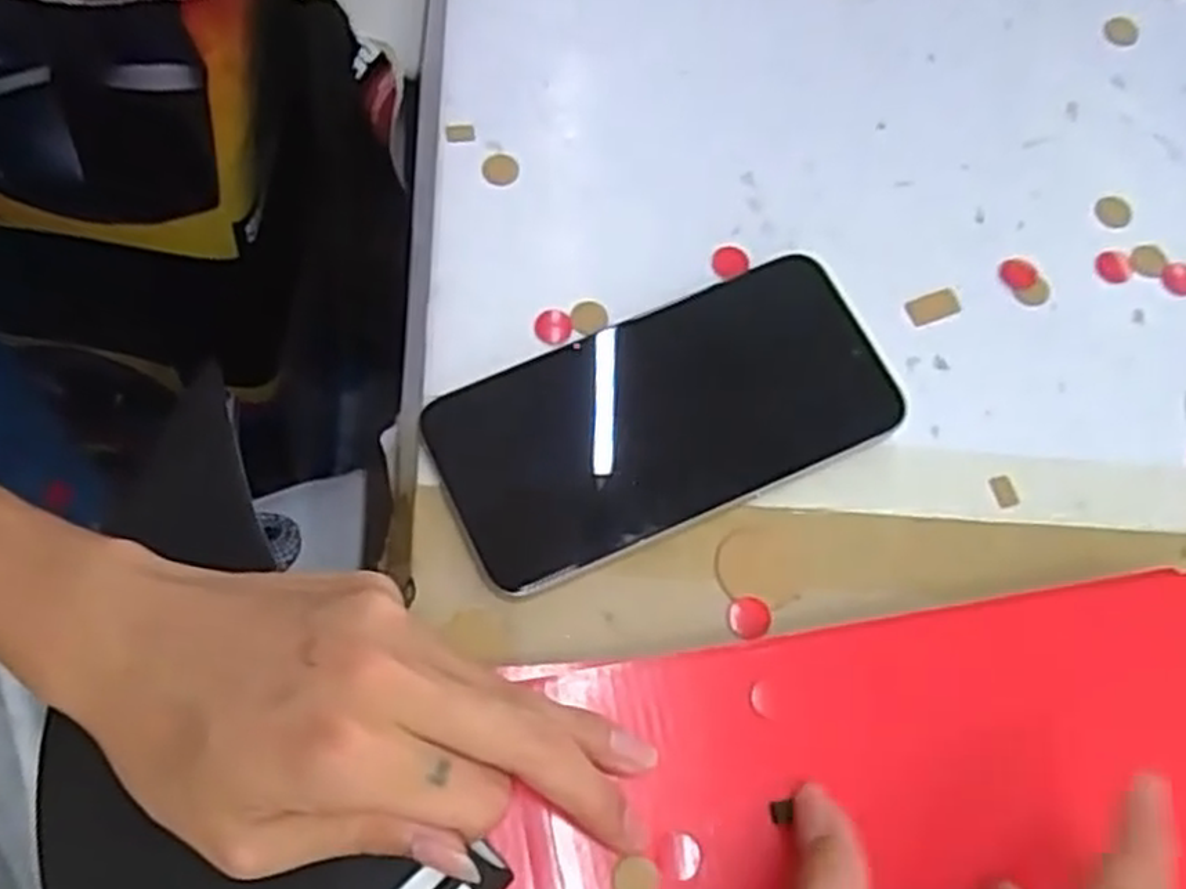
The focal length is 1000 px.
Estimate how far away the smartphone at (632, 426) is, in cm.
33.9
